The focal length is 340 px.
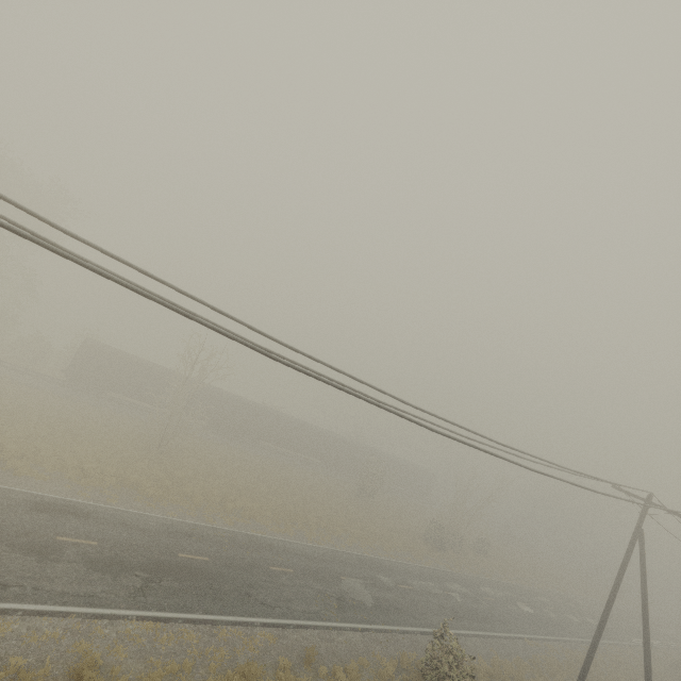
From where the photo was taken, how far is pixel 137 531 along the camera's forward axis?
16.9m

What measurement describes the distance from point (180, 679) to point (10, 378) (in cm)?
3078

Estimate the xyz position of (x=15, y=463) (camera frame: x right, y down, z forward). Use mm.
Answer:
(-17140, 6480, 17953)

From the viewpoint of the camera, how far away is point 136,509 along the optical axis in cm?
1922

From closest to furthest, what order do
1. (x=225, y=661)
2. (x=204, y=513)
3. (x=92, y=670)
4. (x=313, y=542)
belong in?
(x=92, y=670) → (x=225, y=661) → (x=204, y=513) → (x=313, y=542)

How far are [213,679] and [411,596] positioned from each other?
15651mm

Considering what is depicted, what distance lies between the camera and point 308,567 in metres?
20.6

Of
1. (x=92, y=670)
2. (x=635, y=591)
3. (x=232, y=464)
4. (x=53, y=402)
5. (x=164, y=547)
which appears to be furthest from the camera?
(x=635, y=591)

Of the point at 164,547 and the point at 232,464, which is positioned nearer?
the point at 164,547

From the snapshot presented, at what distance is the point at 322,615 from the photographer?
17.0m

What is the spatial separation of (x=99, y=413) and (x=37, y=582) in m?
21.6

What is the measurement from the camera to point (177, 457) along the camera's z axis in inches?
1142

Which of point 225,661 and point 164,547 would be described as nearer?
point 225,661

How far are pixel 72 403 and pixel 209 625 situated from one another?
84.9ft

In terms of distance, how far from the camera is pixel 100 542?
15023mm

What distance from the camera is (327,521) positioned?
2889 centimetres

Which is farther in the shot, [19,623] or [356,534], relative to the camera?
[356,534]
